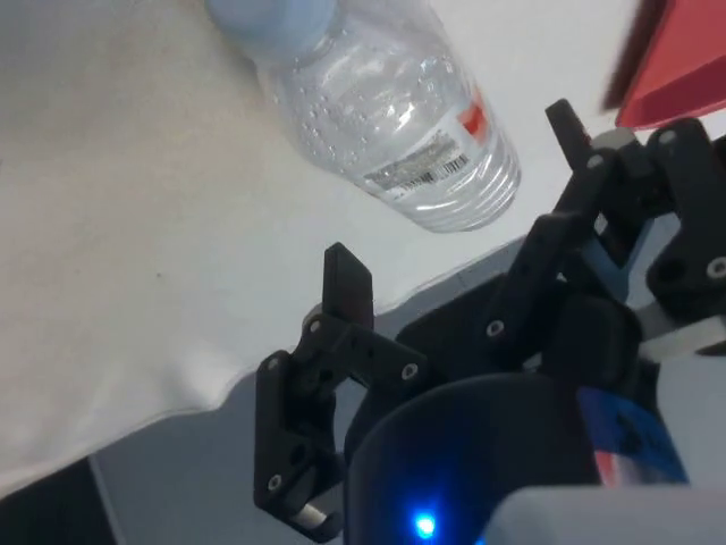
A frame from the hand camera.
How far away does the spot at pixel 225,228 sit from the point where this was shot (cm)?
37.6 centimeters
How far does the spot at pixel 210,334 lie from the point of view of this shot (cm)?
54.2 centimeters
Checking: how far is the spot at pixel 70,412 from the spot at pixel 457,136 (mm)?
450 millimeters
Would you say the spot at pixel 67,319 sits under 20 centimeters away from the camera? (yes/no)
no
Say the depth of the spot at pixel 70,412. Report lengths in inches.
22.3 inches
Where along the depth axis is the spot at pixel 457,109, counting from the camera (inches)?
9.2 inches
